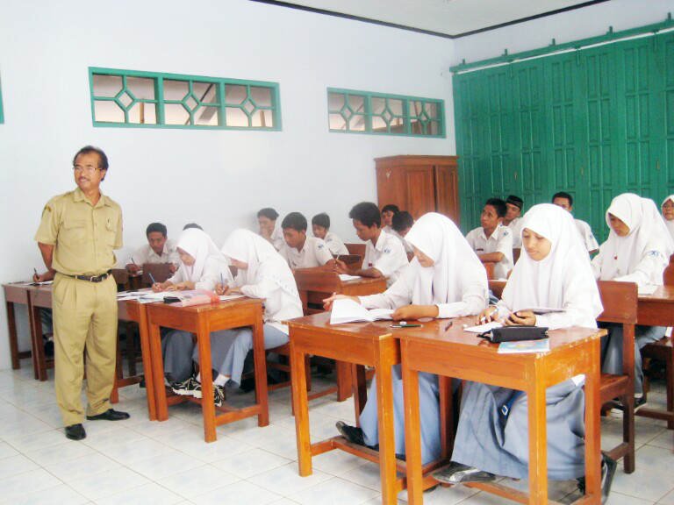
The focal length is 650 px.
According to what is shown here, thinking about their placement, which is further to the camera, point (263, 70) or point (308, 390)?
point (263, 70)

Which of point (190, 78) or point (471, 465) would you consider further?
point (190, 78)

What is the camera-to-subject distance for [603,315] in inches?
111

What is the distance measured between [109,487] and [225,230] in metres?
4.04

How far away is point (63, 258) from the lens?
11.7 feet

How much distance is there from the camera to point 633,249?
394cm

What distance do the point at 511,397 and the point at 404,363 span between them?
0.43 meters

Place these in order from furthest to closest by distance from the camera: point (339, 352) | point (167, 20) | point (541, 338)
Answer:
point (167, 20) > point (339, 352) > point (541, 338)

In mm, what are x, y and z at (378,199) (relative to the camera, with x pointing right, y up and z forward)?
(527, 671, 8180)

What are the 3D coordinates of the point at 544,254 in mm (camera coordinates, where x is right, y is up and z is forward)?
(847, -9, 2643)

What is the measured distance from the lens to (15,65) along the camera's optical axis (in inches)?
215

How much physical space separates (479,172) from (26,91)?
5777 millimetres

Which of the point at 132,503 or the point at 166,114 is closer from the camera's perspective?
the point at 132,503

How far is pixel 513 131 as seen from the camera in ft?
28.1

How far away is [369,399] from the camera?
273 cm

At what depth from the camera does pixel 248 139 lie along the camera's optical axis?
690 cm

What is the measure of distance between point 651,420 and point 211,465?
7.29 feet

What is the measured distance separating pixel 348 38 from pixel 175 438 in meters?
5.77

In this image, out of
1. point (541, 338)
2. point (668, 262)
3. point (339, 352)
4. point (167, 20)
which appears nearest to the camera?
point (541, 338)

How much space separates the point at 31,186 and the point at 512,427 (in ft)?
15.6

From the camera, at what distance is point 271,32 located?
281 inches

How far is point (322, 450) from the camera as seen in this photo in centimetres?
291

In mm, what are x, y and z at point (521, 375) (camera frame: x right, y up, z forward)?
(572, -382, 2004)
